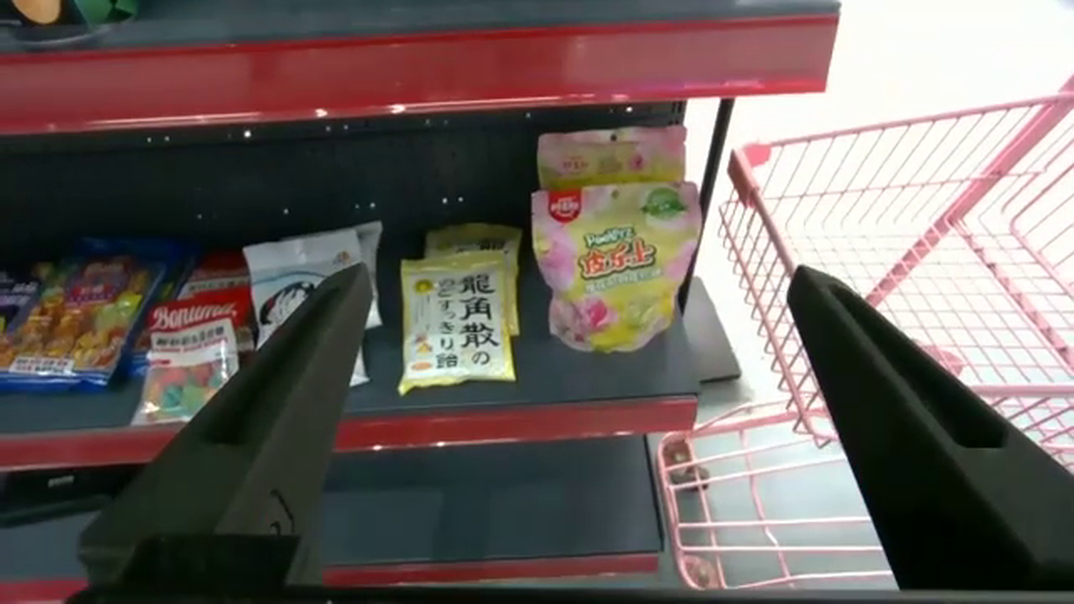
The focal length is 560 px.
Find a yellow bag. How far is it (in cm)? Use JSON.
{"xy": [457, 341], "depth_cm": 64.0}
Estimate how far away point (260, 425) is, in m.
0.078
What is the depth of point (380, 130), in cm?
66.4
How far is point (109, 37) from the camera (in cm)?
30.3
